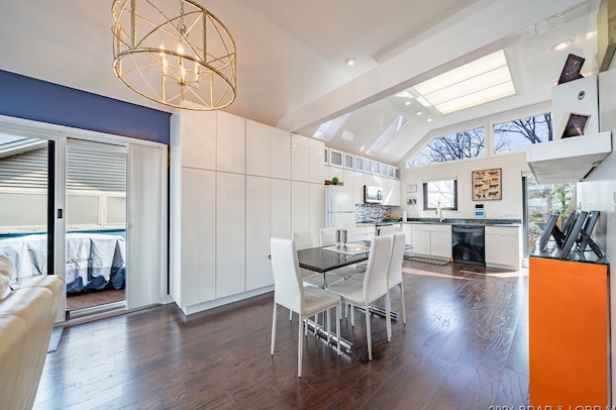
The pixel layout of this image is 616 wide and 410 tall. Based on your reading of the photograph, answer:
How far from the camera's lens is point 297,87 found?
11.3 feet

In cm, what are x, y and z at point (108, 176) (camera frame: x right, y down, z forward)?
(-325, -47, 386)

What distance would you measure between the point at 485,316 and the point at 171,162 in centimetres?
435

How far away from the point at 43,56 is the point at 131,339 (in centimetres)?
287

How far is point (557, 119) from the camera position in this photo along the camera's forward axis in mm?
1561

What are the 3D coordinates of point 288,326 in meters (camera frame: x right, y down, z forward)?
(-0.21, 1.30, 2.50)

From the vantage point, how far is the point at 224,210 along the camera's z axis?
10.3ft

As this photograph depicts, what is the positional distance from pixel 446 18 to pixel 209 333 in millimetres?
3965

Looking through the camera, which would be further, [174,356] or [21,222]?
[21,222]

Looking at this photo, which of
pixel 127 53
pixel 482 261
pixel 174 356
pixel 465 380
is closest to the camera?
pixel 127 53

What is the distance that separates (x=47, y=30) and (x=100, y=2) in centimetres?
60

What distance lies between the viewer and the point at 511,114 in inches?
202

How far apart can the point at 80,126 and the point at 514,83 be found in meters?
6.33

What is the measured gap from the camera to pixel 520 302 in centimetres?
303

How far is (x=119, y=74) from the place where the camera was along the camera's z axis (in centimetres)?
131

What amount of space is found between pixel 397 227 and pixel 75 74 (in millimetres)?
6255

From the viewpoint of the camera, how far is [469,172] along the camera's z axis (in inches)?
226

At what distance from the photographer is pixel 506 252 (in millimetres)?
4658

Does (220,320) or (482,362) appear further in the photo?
(220,320)

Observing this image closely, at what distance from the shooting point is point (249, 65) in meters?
2.93

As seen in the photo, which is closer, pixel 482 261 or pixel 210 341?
pixel 210 341

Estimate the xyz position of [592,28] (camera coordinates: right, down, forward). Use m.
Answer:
(2.08, -1.29, 1.72)

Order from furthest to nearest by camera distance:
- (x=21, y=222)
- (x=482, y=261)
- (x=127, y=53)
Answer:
(x=482, y=261) > (x=21, y=222) > (x=127, y=53)
